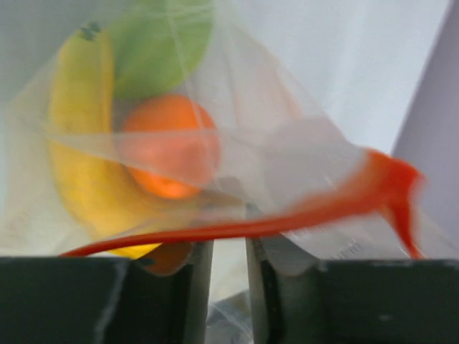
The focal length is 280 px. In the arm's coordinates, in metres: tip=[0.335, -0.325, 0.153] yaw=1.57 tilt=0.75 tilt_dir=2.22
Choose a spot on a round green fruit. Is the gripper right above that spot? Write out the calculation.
Round green fruit: at (161, 43)
Where the gripper would land: (136, 137)
Gap right in the picture ~ 0.033 m
Gap up in the picture ~ 0.074 m
Picture right, in the arm's axes = (cos(yaw), sin(yaw)) = (cos(1.57), sin(1.57)) = (0.001, 1.000)
Picture up, in the arm's axes = (-sin(yaw), cos(yaw)) = (-1.000, 0.001)
Move = gap right * picture right + gap up * picture up = 0.033 * (0.001, 1.000) + 0.074 * (-1.000, 0.001) = (-0.074, 0.033) m
Target = tip + move = (0.335, -0.325) + (-0.074, 0.033) = (0.261, -0.292) m
Distance to move = sqrt((-0.074)**2 + 0.033**2) = 0.081 m
Lined up (within 0.02 m)? 0.081 >= 0.02, so no
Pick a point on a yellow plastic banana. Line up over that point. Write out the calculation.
Yellow plastic banana: at (75, 165)
Where the gripper would land: (136, 137)
Gap right in the picture ~ -0.052 m
Gap up in the picture ~ -0.011 m
Picture right, in the arm's axes = (cos(yaw), sin(yaw)) = (cos(1.57), sin(1.57)) = (0.001, 1.000)
Picture up, in the arm's axes = (-sin(yaw), cos(yaw)) = (-1.000, 0.001)
Move = gap right * picture right + gap up * picture up = -0.052 * (0.001, 1.000) + (-0.011) * (-1.000, 0.001) = (0.011, -0.052) m
Target = tip + move = (0.335, -0.325) + (0.011, -0.052) = (0.346, -0.377) m
Distance to move = sqrt(0.011**2 + (-0.052)**2) = 0.053 m
Lined up already (within 0.02 m)? 0.053 >= 0.02, so no
